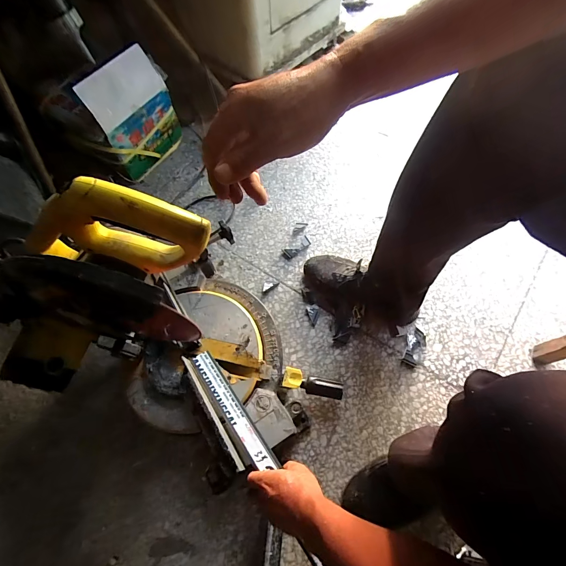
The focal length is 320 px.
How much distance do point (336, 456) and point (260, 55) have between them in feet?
3.367

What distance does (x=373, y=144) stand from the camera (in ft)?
2.896

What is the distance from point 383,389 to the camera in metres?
0.644

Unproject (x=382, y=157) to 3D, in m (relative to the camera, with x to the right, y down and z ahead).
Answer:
(0.288, -0.362, 0.909)

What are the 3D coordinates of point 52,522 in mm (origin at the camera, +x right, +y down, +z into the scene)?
(-415, 431, 567)

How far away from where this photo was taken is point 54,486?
59.3cm

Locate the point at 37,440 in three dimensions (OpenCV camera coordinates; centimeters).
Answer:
(-48.6, 31.1, 62.5)

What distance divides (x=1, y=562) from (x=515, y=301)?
1.110m

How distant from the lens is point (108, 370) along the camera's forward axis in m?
0.679

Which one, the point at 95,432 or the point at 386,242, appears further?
the point at 95,432

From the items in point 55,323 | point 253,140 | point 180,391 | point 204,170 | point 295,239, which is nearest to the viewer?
point 253,140

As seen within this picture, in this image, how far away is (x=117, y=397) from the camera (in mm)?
662

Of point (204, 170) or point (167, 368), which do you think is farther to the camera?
point (204, 170)

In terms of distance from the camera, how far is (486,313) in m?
0.699

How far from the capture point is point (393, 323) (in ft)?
2.267

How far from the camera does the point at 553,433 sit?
202mm

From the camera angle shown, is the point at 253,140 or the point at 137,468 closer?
the point at 253,140

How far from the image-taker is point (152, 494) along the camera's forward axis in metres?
0.578

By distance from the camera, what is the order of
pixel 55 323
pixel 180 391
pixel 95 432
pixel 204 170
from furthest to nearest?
pixel 204 170, pixel 95 432, pixel 180 391, pixel 55 323

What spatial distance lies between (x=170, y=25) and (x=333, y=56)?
70.6 centimetres

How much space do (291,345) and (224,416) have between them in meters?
0.210

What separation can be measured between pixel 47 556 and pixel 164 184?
0.817m

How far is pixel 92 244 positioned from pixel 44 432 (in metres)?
0.490
